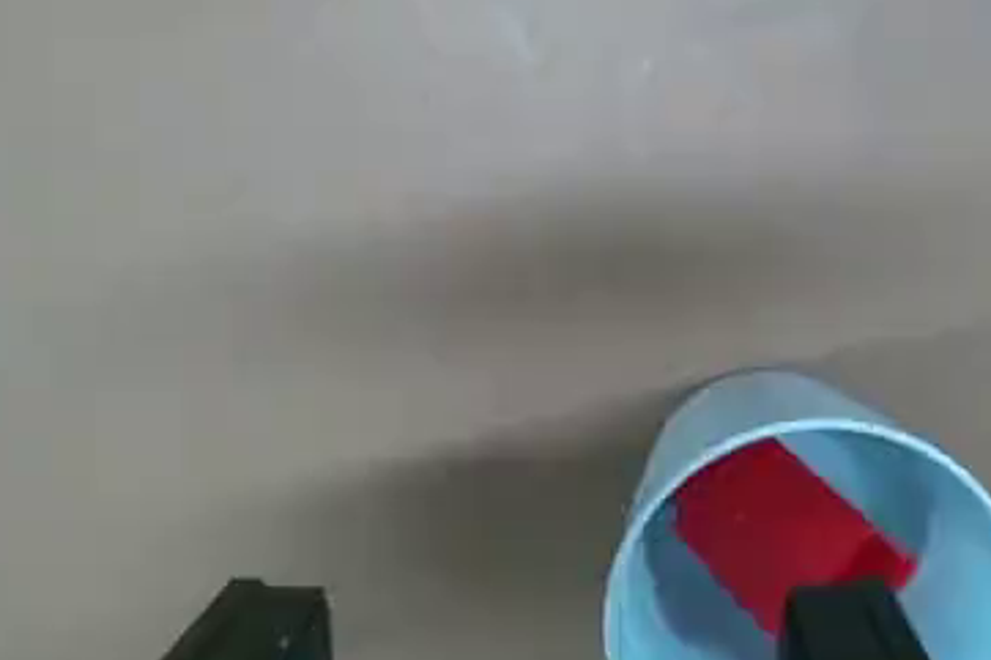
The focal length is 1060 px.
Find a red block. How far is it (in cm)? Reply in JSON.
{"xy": [759, 516], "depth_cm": 22.0}
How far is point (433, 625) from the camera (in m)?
0.272
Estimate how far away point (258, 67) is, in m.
0.253
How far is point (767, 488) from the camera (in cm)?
22.3
